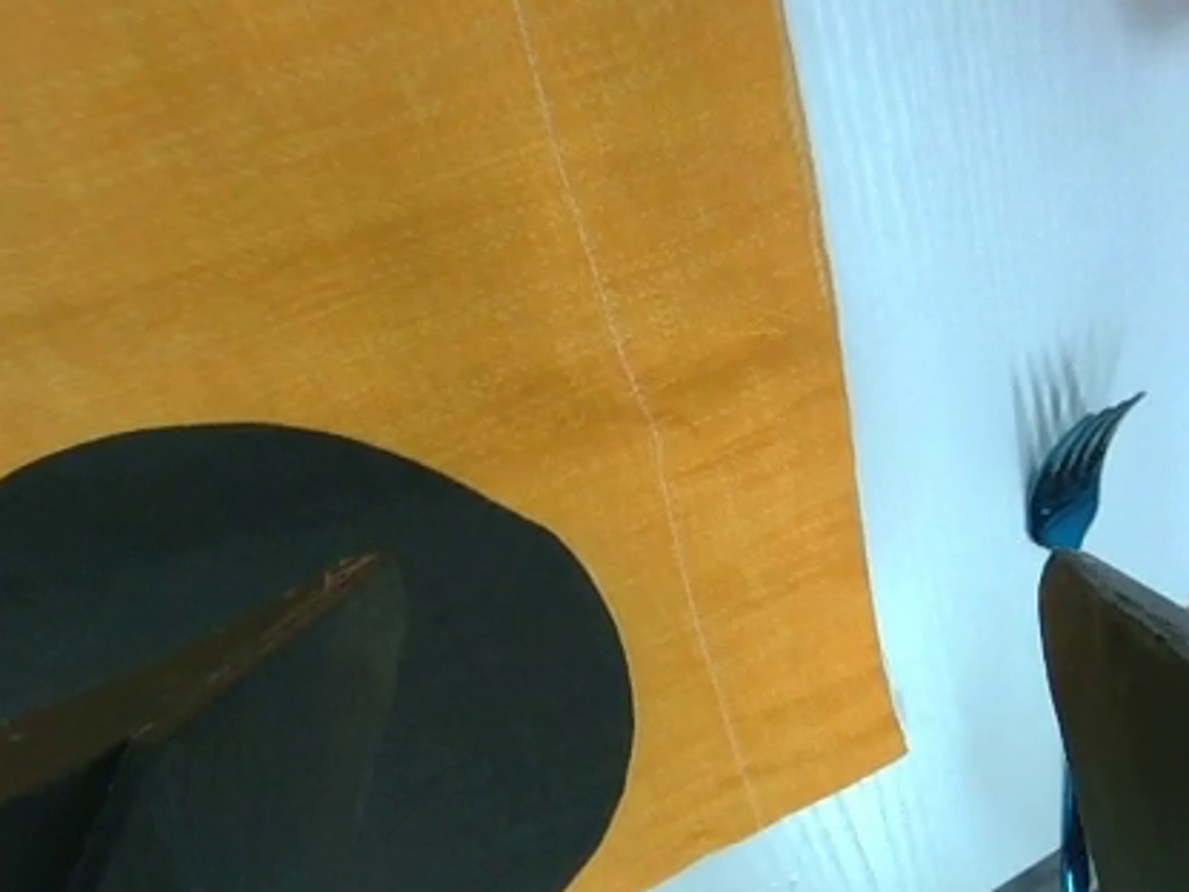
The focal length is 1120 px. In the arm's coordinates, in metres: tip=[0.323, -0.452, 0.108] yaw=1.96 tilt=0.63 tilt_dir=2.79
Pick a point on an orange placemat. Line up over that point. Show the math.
Orange placemat: pixel (304, 87)
Spot straight below the gripper: (534, 375)
Error right in the image ≈ -0.035 m
Error up in the image ≈ 0.057 m
Image right, in the arm's axes = (cos(yaw), sin(yaw)) = (cos(1.96), sin(1.96)) = (-0.379, 0.925)
Image up, in the arm's axes = (-sin(yaw), cos(yaw)) = (-0.925, -0.379)
Move = error right * image right + error up * image up = -0.035 * (-0.379, 0.925) + 0.057 * (-0.925, -0.379) = (-0.039, -0.054) m
Target = tip + move = (0.323, -0.452) + (-0.039, -0.054) = (0.284, -0.506) m
Length of the move = sqrt((-0.039)^2 + (-0.054)^2) = 0.067 m
Lined up before moving (within 0.02 m)? 0.067 >= 0.02, so no
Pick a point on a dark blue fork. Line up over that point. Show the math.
Dark blue fork: pixel (1067, 487)
Spot straight below the gripper: (534, 375)
Error right in the image ≈ 0.141 m
Error up in the image ≈ -0.057 m
Image right, in the arm's axes = (cos(yaw), sin(yaw)) = (cos(1.96), sin(1.96)) = (-0.379, 0.925)
Image up, in the arm's axes = (-sin(yaw), cos(yaw)) = (-0.925, -0.379)
Move = error right * image right + error up * image up = 0.141 * (-0.379, 0.925) + (-0.057) * (-0.925, -0.379) = (-0.001, 0.152) m
Target = tip + move = (0.323, -0.452) + (-0.001, 0.152) = (0.322, -0.300) m
Length of the move = sqrt((-0.001)^2 + 0.152^2) = 0.152 m
Lined up before moving (within 0.02 m)? 0.152 >= 0.02, so no
